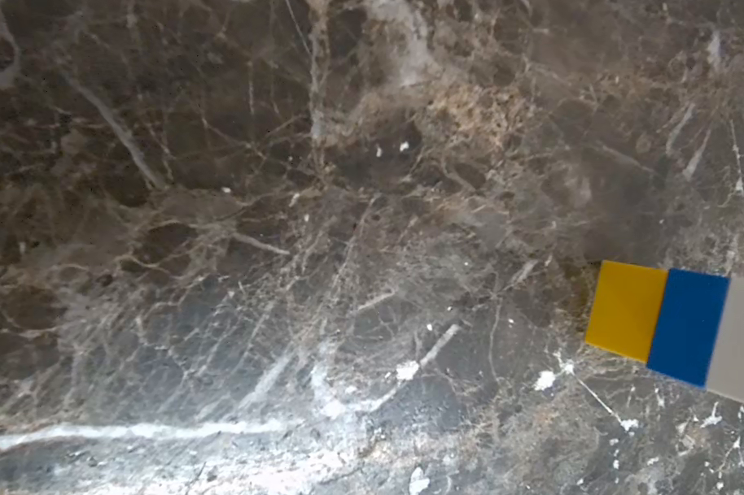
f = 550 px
Prompt: From the camera, how far is the blue block at x=697, y=292, in mm? Digits only.
Response: 168

Prompt: How long is the blue block at x=697, y=292 please, in mm? Digits only.
Response: 31

